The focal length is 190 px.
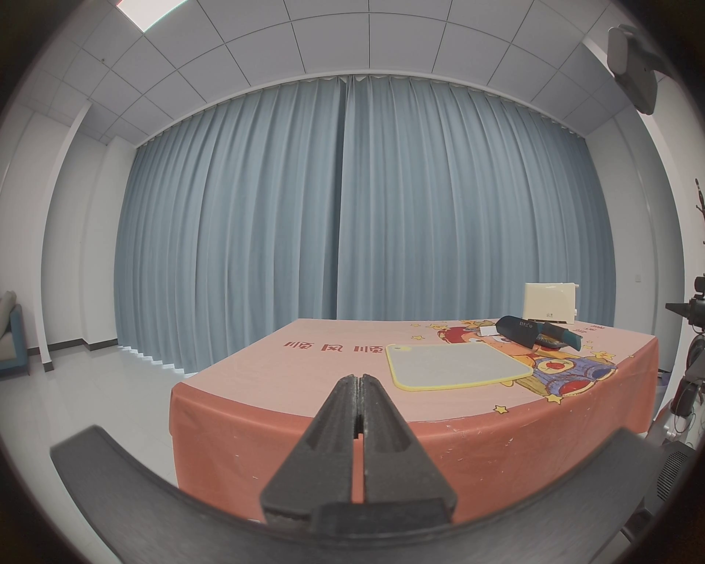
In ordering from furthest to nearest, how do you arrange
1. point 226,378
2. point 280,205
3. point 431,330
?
point 280,205 → point 431,330 → point 226,378

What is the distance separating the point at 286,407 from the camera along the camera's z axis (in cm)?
20.2

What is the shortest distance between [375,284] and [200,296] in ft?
4.64

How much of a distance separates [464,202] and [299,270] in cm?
126.2

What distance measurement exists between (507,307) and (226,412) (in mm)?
1644

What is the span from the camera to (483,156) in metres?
1.18

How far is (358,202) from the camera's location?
1266 mm

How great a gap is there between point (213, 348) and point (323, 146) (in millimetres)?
1839

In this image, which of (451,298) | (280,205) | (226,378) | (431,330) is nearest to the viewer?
(226,378)

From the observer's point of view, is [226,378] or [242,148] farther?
[242,148]

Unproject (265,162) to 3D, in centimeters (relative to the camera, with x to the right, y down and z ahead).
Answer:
(-69.1, -94.7, 131.1)

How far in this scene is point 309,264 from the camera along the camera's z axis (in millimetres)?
1263

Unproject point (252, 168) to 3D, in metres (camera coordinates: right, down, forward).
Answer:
(-0.813, -0.918, 1.324)

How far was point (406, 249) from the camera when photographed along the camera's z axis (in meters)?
1.23

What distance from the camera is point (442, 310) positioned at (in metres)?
1.20

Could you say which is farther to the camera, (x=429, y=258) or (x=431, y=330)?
(x=429, y=258)

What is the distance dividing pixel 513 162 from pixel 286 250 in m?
2.00

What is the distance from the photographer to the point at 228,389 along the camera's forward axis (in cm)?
22.0

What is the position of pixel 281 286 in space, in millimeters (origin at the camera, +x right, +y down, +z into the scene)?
(-491, 46, 1295)

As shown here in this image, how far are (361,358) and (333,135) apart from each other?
5.139ft

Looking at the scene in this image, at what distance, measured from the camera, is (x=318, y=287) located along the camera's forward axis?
1.24m

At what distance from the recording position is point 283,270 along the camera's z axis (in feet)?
4.25

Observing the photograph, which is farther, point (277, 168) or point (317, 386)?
point (277, 168)
